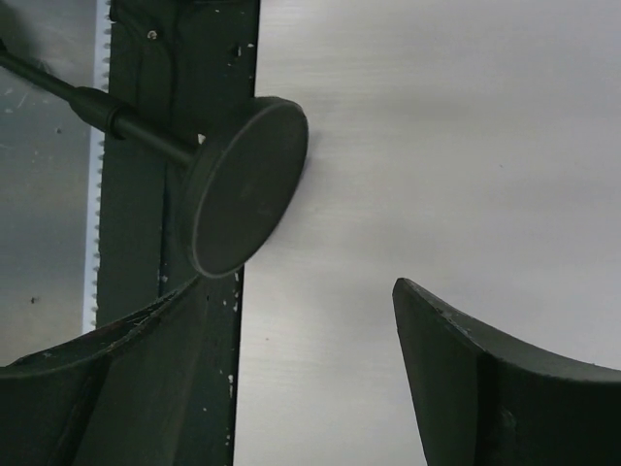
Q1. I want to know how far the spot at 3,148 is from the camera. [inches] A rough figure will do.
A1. Depth: 12 inches.

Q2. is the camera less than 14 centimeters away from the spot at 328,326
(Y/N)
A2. N

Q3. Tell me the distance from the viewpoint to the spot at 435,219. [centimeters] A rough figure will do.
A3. I'd estimate 26 centimeters.

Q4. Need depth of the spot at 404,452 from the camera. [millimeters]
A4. Estimated at 266 millimeters.

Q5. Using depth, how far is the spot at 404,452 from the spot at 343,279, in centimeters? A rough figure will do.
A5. Best guess: 13 centimeters.

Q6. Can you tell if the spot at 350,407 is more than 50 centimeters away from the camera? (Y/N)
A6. N

